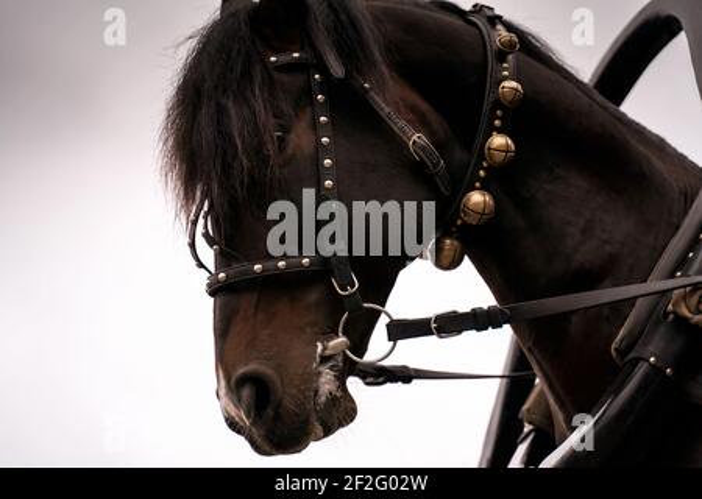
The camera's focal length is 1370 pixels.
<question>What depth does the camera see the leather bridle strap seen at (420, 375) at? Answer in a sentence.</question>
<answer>The camera's distance to the leather bridle strap seen at (420, 375) comes out to 6.4 ft.</answer>
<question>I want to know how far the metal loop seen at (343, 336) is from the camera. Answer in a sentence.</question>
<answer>In this image, the depth of the metal loop seen at (343, 336) is roughly 5.6 ft.</answer>
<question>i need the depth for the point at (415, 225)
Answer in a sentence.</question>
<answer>From where the picture was taken, the point at (415, 225) is about 5.7 ft away.</answer>
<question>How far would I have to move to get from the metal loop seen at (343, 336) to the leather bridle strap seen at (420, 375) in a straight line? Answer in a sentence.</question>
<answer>Measured point to point, the metal loop seen at (343, 336) and the leather bridle strap seen at (420, 375) are 0.9 ft apart.</answer>
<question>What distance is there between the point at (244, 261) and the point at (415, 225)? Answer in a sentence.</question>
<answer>The segment joining the point at (244, 261) and the point at (415, 225) has a length of 0.8 ft.</answer>
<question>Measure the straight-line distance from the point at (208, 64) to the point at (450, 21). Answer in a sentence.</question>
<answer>The distance of the point at (208, 64) from the point at (450, 21) is about 1.1 ft.</answer>
